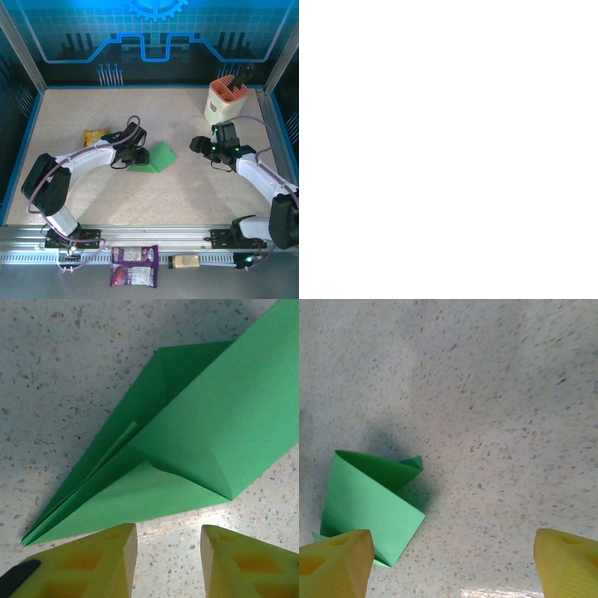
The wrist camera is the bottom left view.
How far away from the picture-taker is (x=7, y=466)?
137 millimetres

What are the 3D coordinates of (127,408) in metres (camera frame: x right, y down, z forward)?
(-0.013, -0.023, 0.145)

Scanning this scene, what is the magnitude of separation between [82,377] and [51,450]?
0.147 ft

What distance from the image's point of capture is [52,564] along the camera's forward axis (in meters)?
0.064

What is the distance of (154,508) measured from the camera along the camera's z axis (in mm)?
148

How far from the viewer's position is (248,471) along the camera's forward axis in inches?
6.24

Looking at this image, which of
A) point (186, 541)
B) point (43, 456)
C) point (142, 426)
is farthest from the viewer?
point (186, 541)

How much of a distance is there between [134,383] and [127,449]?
46 millimetres

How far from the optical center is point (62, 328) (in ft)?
0.438

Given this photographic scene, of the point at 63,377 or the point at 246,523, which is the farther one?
the point at 246,523

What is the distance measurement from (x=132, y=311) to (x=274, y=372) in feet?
0.284

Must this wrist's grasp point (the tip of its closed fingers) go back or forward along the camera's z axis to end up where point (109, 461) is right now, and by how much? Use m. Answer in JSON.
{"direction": "forward", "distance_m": 0.029}

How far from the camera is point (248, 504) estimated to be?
0.575ft

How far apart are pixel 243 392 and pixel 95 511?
0.100 metres

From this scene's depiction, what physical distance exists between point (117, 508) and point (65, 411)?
0.203 ft

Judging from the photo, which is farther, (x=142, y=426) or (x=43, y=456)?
(x=43, y=456)

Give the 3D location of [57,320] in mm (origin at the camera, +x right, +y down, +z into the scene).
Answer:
(-50, -68, 132)

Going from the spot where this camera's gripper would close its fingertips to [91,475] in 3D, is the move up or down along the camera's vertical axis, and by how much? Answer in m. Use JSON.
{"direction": "up", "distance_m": 0.021}

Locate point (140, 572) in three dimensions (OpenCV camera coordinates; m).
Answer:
(-0.006, 0.084, 0.163)

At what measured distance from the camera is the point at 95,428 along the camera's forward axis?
14.4cm

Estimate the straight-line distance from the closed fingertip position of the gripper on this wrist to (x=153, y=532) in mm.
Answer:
72

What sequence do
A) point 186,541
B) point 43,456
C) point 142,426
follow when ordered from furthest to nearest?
point 186,541 → point 43,456 → point 142,426

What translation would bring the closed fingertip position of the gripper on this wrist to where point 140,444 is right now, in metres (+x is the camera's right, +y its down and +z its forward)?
(-0.012, -0.036, 0.027)

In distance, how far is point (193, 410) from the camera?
0.386ft

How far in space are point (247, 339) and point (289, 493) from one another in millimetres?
132

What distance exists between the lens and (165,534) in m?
0.163

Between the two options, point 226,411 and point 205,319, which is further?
point 205,319
